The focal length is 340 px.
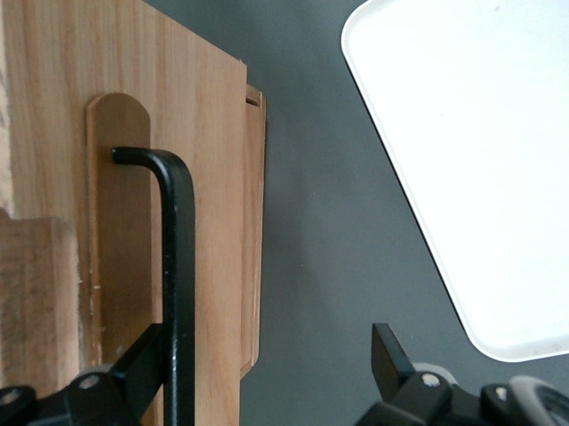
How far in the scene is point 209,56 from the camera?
0.671ft

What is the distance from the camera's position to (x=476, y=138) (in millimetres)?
326

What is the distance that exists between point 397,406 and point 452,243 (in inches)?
11.64

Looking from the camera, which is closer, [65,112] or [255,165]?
[65,112]

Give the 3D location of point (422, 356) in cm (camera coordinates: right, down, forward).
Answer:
(14.5, 15.5, 36.8)

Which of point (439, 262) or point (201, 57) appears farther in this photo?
point (439, 262)

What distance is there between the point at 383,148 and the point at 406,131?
28 mm

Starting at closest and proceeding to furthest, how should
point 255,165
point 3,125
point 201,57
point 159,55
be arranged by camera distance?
1. point 3,125
2. point 159,55
3. point 201,57
4. point 255,165

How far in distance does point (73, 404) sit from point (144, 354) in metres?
0.03

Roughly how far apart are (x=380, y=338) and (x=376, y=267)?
0.864 ft

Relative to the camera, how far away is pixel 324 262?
0.40 m

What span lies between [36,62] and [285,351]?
0.40 meters

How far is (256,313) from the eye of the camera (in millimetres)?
434

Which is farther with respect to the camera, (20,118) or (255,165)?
(255,165)

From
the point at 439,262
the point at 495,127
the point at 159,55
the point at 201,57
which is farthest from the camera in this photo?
the point at 439,262

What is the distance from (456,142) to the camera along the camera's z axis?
33.3cm

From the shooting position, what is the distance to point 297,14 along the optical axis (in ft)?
1.25

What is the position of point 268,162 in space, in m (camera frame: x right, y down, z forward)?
(-0.024, -0.061, 0.416)

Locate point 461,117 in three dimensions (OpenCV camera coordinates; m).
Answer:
(0.167, -0.093, 0.329)

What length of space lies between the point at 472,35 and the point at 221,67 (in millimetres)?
248

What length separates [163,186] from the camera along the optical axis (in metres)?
0.13

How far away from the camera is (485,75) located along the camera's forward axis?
1.041 ft

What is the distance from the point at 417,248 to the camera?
35.9 cm
